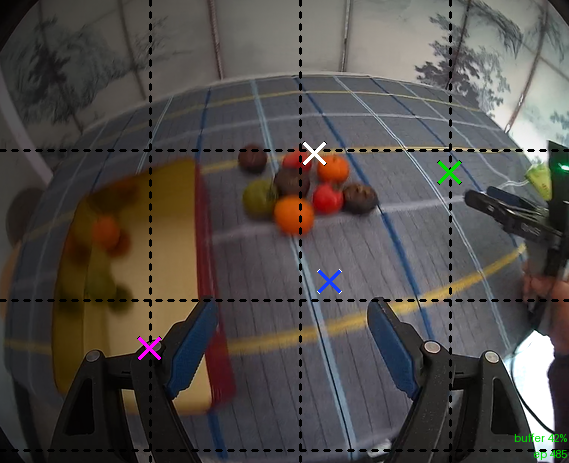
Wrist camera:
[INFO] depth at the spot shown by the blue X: 19.7 centimetres
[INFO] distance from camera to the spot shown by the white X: 29.7 centimetres
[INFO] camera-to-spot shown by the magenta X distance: 6.6 centimetres
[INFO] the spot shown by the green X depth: 28.5 centimetres
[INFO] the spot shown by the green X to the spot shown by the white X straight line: 21.7 centimetres
